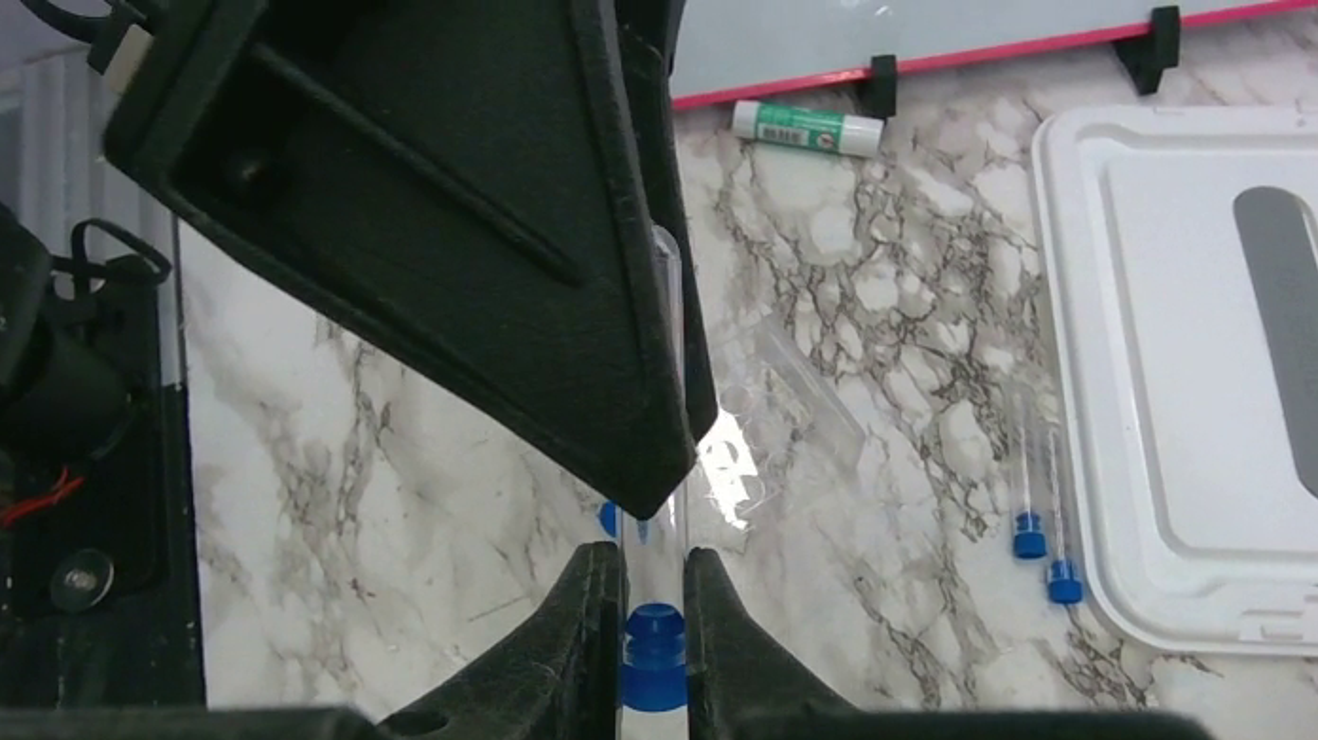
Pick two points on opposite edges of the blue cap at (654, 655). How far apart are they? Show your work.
Physical span ≈ 1.6 cm
Edges: (654, 604), (654, 712)
Apparent span = 712 - 604 = 108 px
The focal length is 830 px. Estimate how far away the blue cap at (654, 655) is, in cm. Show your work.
Depth = focal length * physical span / apparent span = 830 * 1.6 / 108 = 12.3 cm
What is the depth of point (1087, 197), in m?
0.422
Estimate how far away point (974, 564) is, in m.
0.362
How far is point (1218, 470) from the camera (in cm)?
35.7
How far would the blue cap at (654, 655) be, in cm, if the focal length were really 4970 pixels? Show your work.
Depth = focal length * physical span / apparent span = 4970 * 1.6 / 108 = 73.6 cm
